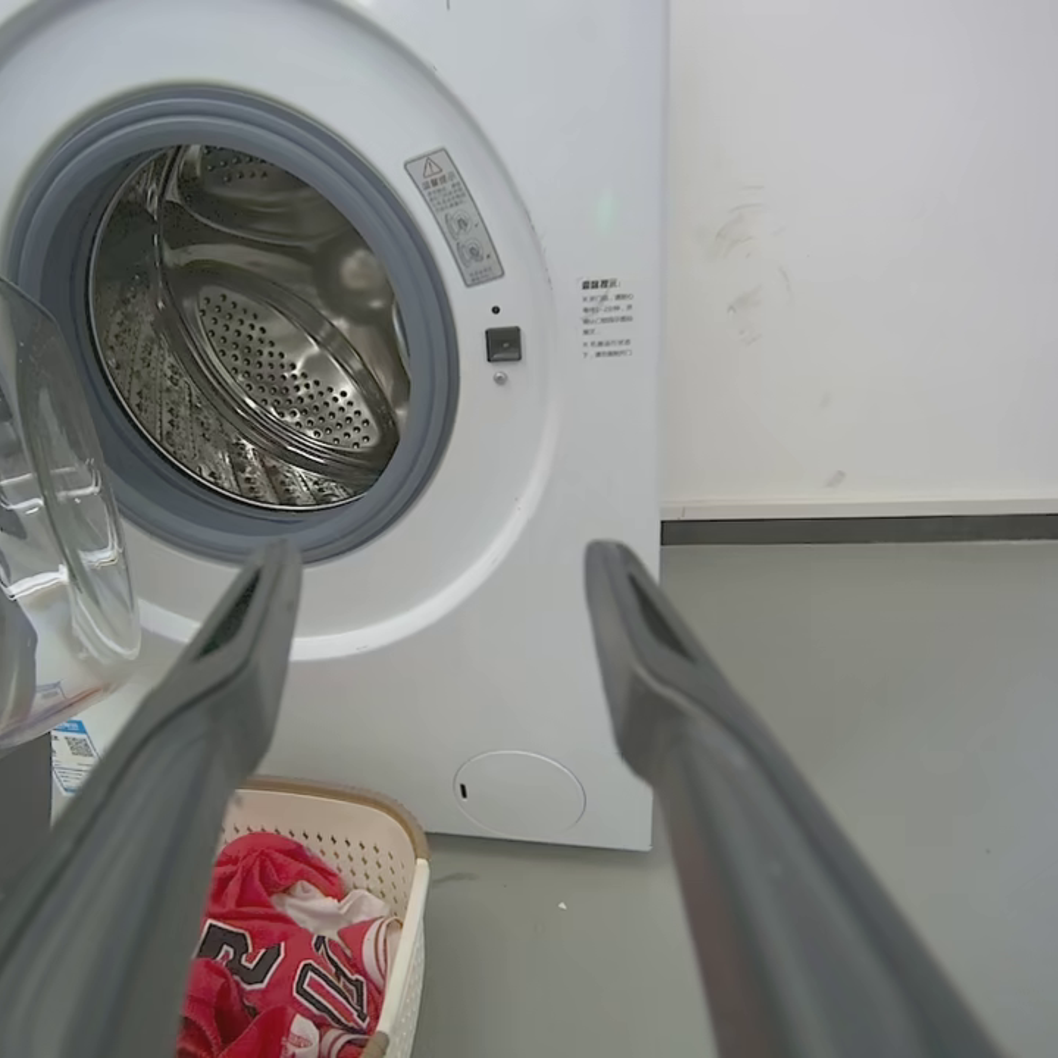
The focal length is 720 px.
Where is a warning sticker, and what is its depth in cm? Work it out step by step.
Position in the image: (431, 166)
Edge pixels: (425, 155), (489, 280)
Span in the image = √((489 - 425)² + (280 - 155)²) = 140 px
Real span ≈ 8.1 cm
Depth = focal length × real span / span in the image = 720 × 8.1 / 140 = 41.7 cm
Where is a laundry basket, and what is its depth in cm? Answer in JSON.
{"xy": [347, 825], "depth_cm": 59.1}
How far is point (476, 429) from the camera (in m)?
0.50
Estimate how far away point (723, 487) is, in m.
1.08
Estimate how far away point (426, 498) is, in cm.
53.2
